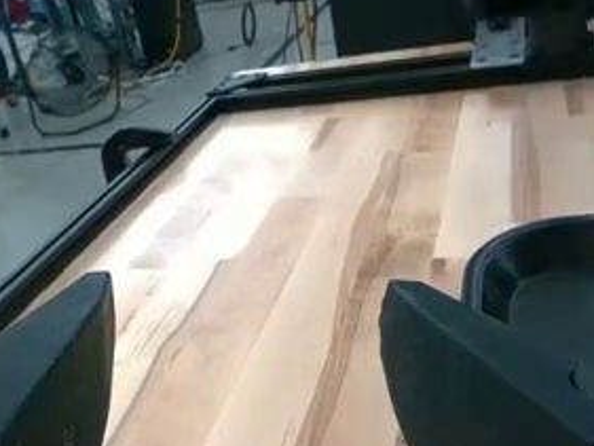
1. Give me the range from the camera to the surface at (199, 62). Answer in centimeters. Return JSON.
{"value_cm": 431.4}
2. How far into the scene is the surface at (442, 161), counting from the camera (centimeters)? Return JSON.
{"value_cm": 58.0}
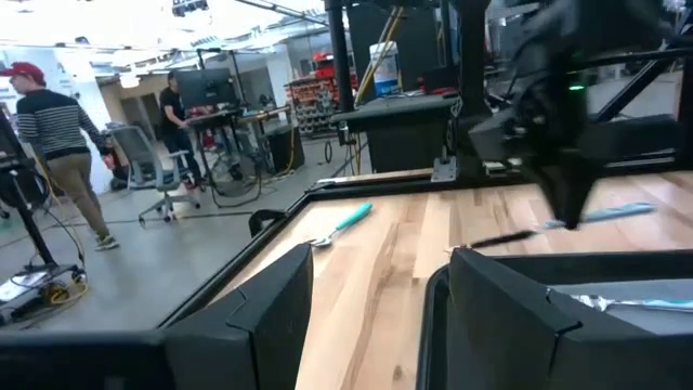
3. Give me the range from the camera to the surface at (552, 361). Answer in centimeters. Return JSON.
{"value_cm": 6.0}
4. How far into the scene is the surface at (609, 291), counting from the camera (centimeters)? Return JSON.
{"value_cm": 34.1}
